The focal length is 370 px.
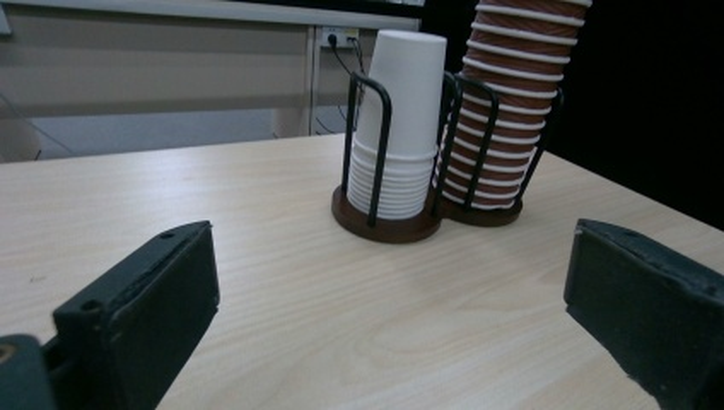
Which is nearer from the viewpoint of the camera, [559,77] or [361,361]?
[361,361]

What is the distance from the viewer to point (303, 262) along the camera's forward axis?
28.5 centimetres

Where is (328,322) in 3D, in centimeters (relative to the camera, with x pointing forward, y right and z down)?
(23.8, -2.2, 7.5)

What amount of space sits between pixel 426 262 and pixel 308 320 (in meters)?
0.11

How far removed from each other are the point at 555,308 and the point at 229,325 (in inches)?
9.03

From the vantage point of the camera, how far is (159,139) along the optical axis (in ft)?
6.42

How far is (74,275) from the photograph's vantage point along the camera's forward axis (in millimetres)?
245

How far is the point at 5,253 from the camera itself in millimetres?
255

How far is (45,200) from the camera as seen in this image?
1.029 feet

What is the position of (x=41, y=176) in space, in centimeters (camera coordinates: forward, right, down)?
(34.7, -30.2, -2.7)

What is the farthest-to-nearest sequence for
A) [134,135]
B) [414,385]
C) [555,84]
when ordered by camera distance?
[134,135]
[555,84]
[414,385]

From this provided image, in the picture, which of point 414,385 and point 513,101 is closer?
point 414,385

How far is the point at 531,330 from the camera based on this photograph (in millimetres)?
252

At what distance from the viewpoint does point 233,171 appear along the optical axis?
401 mm

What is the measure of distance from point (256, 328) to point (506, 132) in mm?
254

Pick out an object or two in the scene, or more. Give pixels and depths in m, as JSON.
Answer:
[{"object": "white cups", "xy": [397, 128], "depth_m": 0.293}]

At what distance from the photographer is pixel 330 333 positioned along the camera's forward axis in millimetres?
230

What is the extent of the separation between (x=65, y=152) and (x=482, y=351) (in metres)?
2.12
